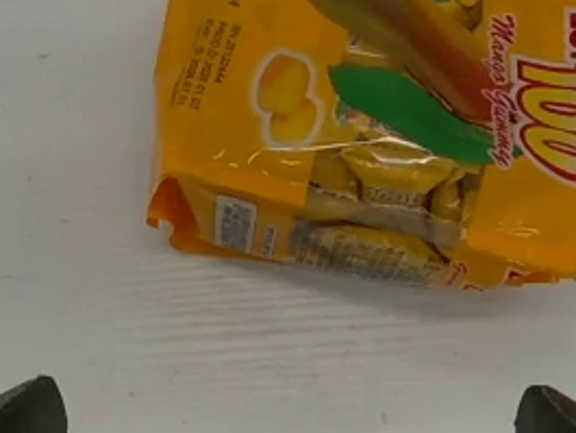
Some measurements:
Q1. What is the depth value of point (411, 362)?
A1. about 31.2 cm

Q2. In this picture, how far from the camera is point (542, 14)?
A2. about 28.3 cm

Q3. How far into the scene is point (170, 103), counting from the camera?
A3. about 26.1 cm

Q4. What distance is point (74, 349) from the camera at?
A4. about 31.2 cm

Q5. Camera-to-point (179, 375) range?
A5. about 31.0 cm

